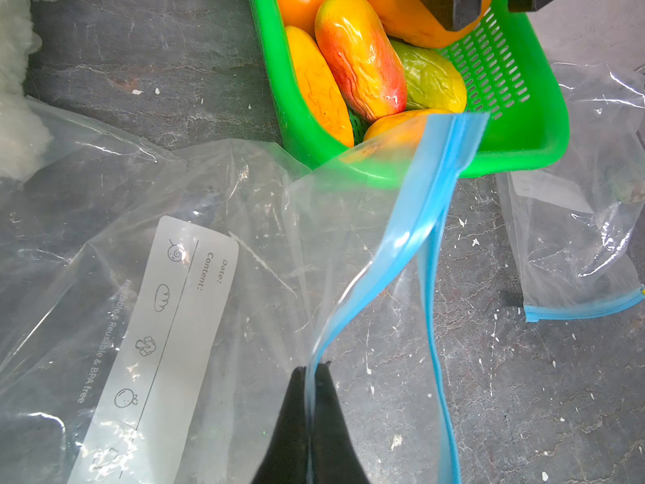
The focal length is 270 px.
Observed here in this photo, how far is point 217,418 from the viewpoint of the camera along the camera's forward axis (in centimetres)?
17.5

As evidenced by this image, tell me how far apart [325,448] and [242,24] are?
12.61 inches

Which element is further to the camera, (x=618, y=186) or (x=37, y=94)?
(x=618, y=186)

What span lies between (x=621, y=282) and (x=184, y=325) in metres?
0.54

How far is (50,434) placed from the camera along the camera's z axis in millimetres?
144

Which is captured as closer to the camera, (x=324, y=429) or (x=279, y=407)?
(x=324, y=429)

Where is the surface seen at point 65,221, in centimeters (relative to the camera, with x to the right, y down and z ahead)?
(-16.6, -1.2, 16.7)

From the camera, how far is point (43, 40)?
0.18 metres

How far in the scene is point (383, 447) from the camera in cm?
21.2

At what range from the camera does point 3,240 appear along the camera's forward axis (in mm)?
153

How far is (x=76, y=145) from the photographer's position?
17.9 centimetres

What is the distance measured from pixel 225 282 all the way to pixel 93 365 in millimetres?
86

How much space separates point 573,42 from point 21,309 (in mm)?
845

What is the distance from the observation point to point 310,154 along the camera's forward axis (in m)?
0.17

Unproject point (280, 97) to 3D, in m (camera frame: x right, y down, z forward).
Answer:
(-0.026, -0.082, 0.160)

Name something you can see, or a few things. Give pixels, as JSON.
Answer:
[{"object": "clear zip-top bag", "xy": [175, 293]}, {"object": "blue zipper strip", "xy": [419, 217]}]

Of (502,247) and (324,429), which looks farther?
(502,247)

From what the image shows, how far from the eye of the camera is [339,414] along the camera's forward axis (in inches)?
2.91
